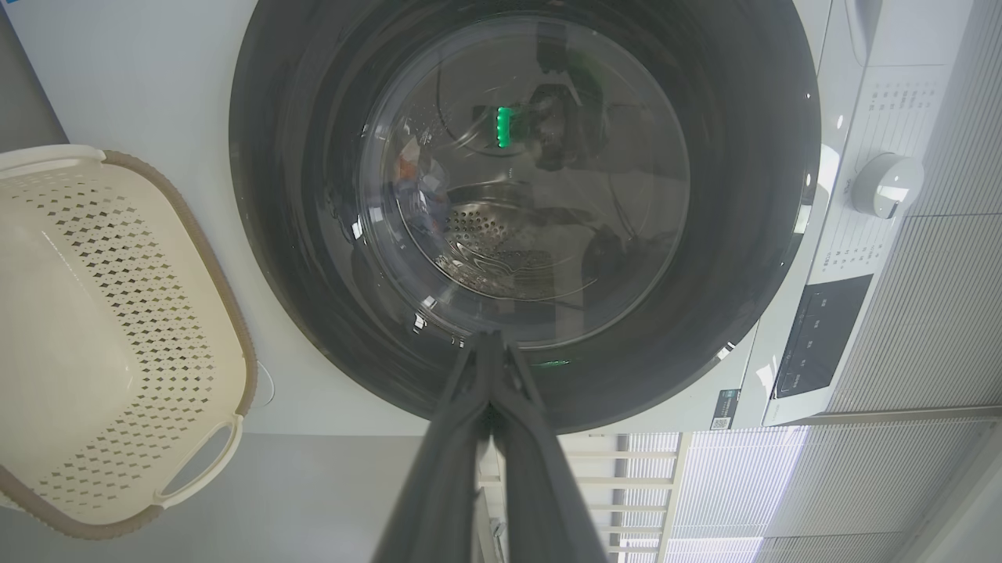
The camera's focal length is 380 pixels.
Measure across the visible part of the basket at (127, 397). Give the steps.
Physical span ~ 30.4 cm
Opposite edges: (127, 155), (127, 532)
Span in the image = 532 - 155 = 377 px
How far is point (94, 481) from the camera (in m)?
0.319
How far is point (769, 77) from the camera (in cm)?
26.1
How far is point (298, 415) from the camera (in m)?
0.486
